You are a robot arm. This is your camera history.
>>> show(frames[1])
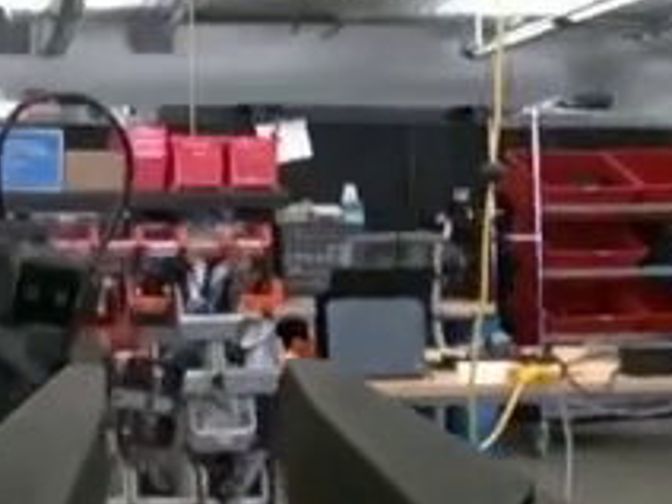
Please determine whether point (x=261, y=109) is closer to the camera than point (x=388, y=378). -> No.
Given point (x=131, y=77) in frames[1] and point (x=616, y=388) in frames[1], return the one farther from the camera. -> Point (x=131, y=77) in frames[1].
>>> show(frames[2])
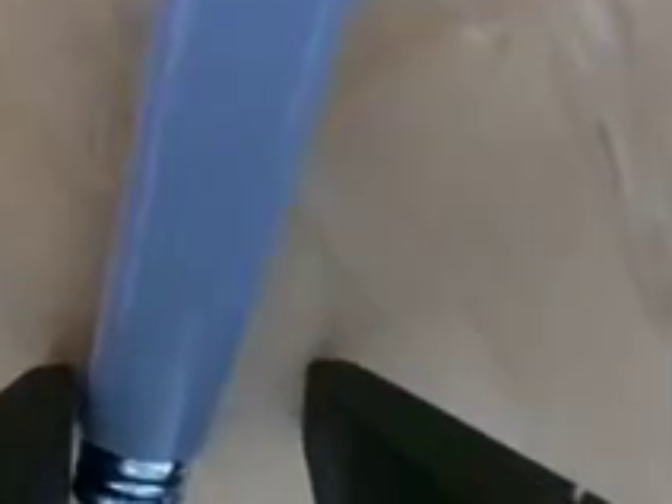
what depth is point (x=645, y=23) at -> About 0.3 feet.
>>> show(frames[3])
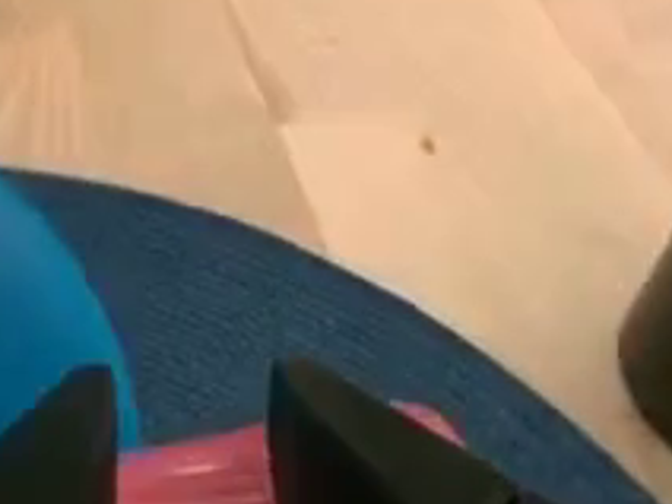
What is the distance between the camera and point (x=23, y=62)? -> About 0.9 feet.
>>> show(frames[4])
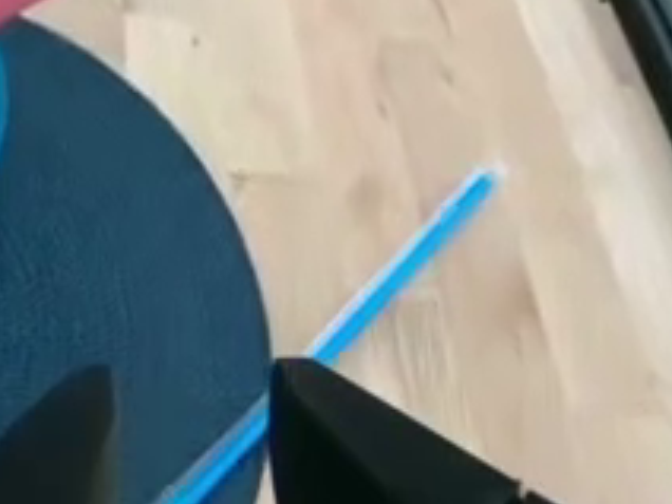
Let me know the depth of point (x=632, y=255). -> About 1.8 feet.
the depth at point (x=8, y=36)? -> About 1.6 feet.
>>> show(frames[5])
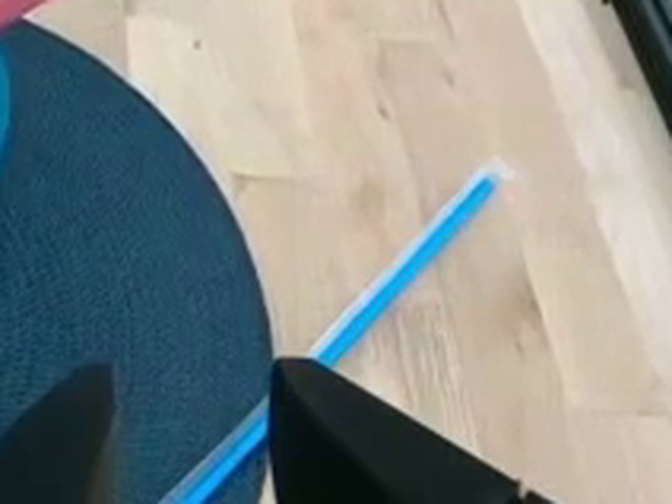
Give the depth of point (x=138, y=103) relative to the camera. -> About 1.6 feet.
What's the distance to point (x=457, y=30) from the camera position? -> About 2.0 feet.
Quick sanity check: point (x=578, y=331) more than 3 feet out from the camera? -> No.
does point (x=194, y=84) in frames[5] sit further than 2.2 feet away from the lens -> No.
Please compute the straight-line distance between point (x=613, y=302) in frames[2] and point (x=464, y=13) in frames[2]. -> About 0.1 feet.
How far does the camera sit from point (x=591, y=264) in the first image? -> About 16.7 feet.
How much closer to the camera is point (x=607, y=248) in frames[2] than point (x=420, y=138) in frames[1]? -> 16.8 feet.
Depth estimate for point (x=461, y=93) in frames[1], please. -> About 17.9 feet.
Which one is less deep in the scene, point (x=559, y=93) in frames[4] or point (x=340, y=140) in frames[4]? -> Point (x=340, y=140) in frames[4].
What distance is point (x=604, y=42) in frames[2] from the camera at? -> About 0.3 feet.
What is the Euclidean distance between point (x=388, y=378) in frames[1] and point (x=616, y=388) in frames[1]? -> About 1.7 feet.
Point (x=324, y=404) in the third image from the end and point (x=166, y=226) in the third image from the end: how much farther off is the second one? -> About 0.5 feet.
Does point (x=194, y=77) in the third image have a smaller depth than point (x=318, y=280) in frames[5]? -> Yes.
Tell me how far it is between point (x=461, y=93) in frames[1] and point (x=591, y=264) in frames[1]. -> About 3.5 feet.
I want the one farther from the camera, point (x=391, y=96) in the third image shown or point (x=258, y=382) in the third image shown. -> Point (x=391, y=96) in the third image shown.
